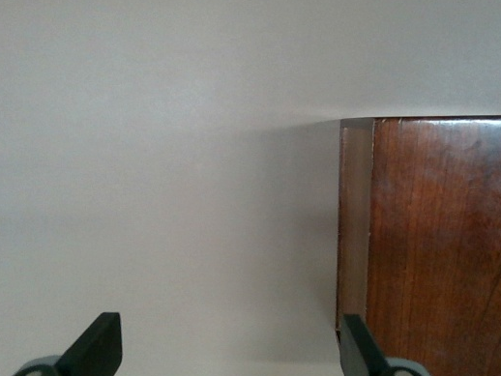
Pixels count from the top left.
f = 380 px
* **end effector approach offset of the box @ (464, 246):** 20.1 centimeters
